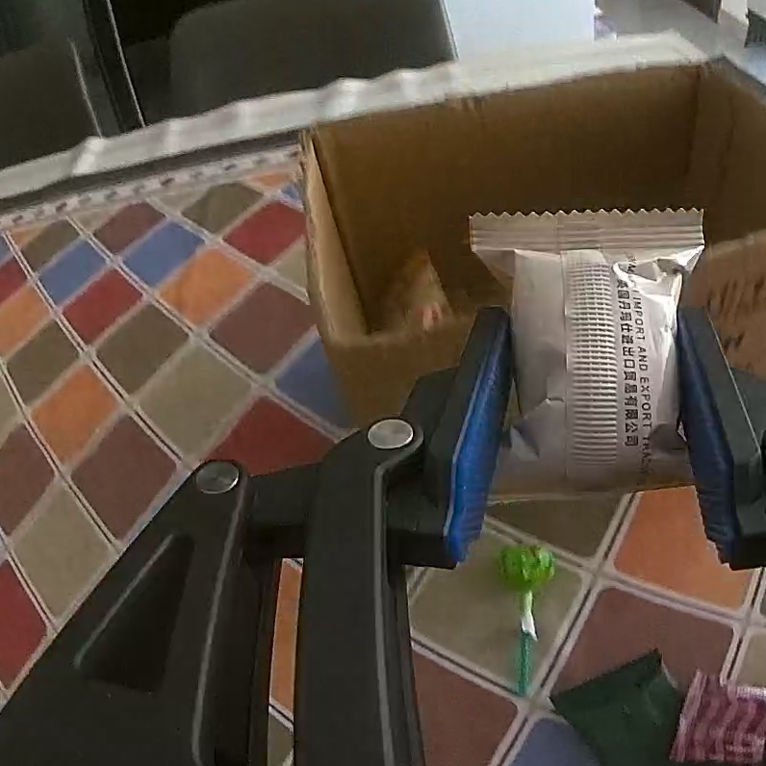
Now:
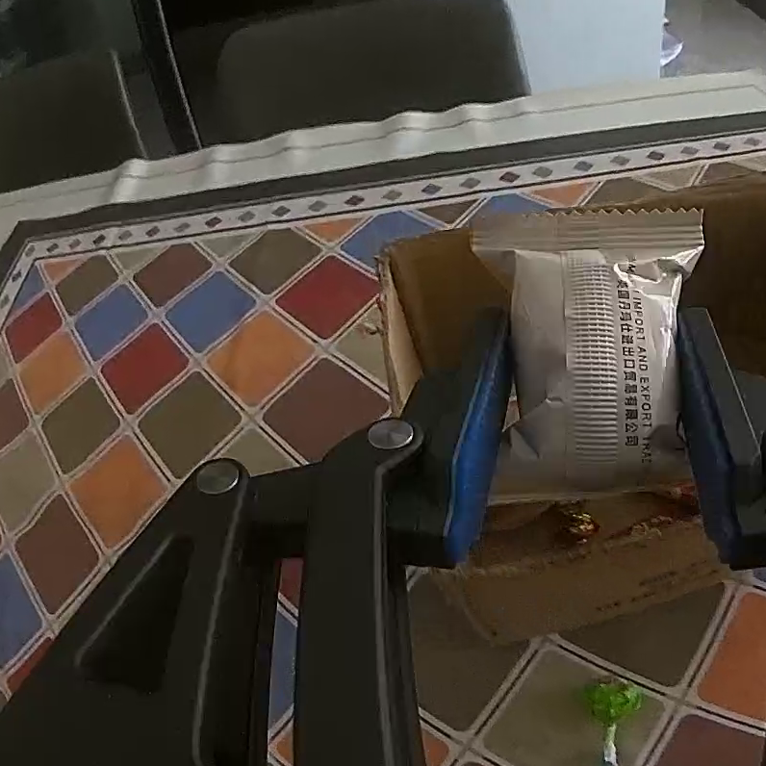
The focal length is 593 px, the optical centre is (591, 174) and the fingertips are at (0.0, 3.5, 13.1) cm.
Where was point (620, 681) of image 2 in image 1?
[534, 548]
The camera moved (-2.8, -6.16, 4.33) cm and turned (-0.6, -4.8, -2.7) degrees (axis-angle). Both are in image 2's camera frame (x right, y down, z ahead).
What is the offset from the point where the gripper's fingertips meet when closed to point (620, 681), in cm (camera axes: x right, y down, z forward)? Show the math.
In image 1: (534, 548)
Lens distortion: too large to triangulate
Estimated depth ≈ 20.5 cm
Right of the camera ≈ 1.4 cm
Down from the camera ≈ 24.2 cm
Offset = (right, down, depth) − fingertips = (1.4, 24.2, 20.5) − (0.0, 3.5, 13.1) = (1.4, 20.7, 7.4) cm
If I closed now, would that point be between the fingertips? no
